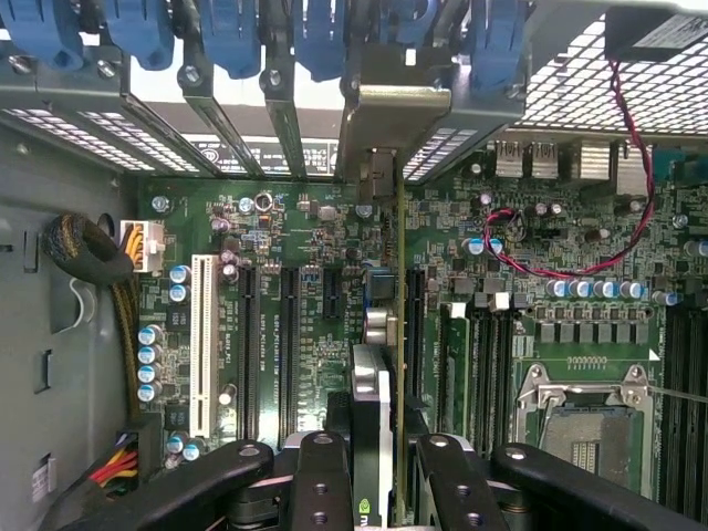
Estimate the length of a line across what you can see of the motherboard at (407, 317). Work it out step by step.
Actual span ≈ 27.9 cm
Endpoints: (141, 312), (679, 324)
Apparent span = √((679 - 141)² + (324 - 312)²) = 538 px
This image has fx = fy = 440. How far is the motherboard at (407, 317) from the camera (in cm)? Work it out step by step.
Distance = focal length · actual span / apparent span = 440 · 27.9 / 538 = 22.8 cm
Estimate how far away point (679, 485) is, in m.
0.23
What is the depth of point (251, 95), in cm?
11.4
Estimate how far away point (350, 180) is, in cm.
21.5
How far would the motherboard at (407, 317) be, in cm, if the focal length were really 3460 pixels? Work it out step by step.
Distance = focal length · actual span / apparent span = 3460 · 27.9 / 538 = 179.4 cm
